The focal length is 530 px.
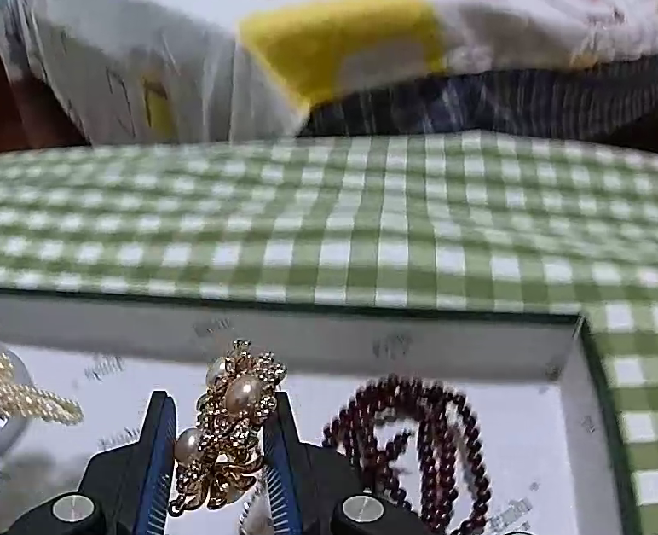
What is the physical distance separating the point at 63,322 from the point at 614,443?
0.748 feet

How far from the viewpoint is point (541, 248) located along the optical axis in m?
0.27

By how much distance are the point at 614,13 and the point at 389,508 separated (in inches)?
39.42

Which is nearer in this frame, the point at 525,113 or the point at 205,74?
the point at 205,74

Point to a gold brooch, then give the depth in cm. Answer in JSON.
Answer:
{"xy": [233, 421], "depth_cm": 11.8}

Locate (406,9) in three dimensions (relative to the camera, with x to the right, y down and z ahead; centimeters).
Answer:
(8.8, -25.4, 47.9)

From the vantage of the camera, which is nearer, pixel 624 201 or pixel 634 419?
pixel 634 419

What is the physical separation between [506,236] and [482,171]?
10.0 centimetres

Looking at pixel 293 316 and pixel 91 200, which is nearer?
pixel 293 316

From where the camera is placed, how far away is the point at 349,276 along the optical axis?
0.828ft

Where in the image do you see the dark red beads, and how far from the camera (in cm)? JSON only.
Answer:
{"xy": [425, 455], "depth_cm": 17.8}

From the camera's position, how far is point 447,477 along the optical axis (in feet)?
0.55

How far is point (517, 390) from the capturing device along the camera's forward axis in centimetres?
20.5

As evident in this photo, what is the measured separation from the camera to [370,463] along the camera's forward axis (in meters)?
0.17

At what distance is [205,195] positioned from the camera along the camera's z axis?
1.113 ft

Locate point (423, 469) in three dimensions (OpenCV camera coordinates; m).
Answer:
(0.036, 0.071, 0.176)

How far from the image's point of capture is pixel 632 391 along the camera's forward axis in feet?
0.67

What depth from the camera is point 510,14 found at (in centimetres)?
56.6

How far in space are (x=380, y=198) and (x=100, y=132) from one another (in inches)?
32.92
